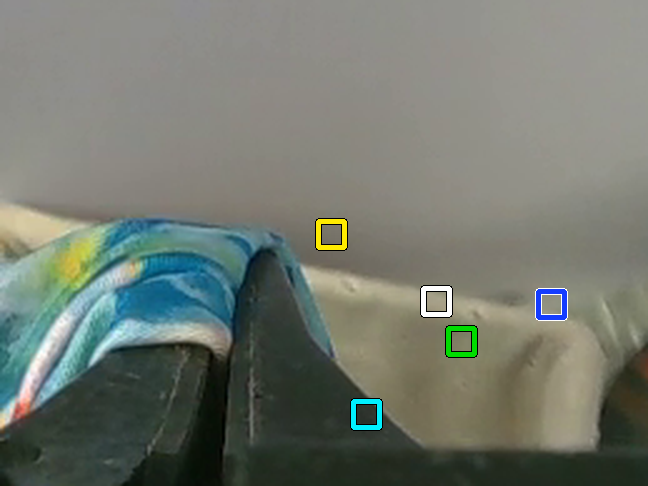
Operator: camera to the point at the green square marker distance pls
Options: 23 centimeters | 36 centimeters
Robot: 36 centimeters
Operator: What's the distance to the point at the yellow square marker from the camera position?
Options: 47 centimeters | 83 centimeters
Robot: 47 centimeters
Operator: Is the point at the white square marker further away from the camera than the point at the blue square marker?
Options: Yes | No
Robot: No
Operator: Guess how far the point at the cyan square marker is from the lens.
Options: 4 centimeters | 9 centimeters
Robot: 9 centimeters
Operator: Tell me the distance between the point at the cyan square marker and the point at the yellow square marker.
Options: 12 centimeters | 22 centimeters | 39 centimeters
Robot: 39 centimeters
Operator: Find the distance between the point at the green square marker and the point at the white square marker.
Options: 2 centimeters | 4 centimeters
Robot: 2 centimeters
